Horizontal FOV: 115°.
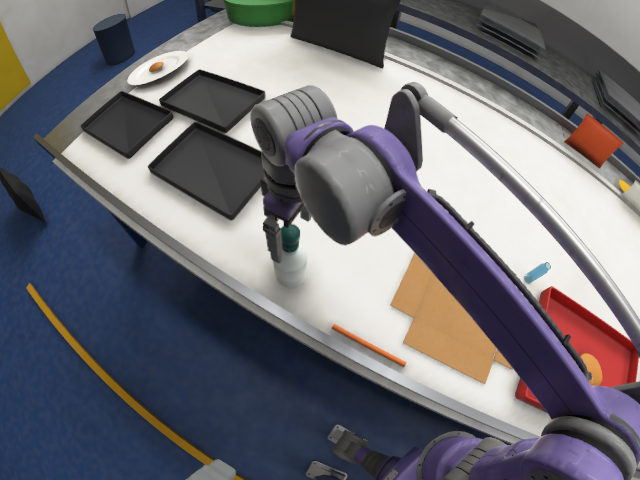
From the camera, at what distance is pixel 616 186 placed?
0.981m

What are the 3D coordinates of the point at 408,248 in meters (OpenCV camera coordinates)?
(0.208, 0.020, 0.731)

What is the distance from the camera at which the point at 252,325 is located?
4.876ft

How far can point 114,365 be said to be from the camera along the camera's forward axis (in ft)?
4.281

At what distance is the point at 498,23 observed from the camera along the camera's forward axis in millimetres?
1380

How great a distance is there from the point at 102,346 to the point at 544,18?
345.6 cm

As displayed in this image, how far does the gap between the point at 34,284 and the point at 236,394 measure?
4.815 feet

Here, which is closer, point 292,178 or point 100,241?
point 292,178

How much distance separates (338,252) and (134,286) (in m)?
1.328

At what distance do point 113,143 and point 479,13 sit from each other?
94.24 inches

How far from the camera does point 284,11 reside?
1.148 meters

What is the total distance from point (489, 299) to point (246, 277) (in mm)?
535

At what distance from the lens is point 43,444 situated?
1015mm

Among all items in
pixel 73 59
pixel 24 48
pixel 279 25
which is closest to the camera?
pixel 279 25

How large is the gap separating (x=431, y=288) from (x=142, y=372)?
1397 millimetres

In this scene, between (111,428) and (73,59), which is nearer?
(111,428)

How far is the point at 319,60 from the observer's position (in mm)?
1070

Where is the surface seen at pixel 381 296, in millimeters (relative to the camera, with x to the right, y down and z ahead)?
(132, 121, 671)

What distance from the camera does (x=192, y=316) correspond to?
4.839ft

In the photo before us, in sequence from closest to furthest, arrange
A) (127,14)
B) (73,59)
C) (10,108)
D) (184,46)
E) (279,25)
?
(184,46) < (279,25) < (10,108) < (73,59) < (127,14)

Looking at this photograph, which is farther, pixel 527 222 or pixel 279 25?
pixel 279 25

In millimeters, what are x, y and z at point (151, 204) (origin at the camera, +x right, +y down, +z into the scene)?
(-426, -90, 730)

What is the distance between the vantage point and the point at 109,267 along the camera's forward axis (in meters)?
1.540
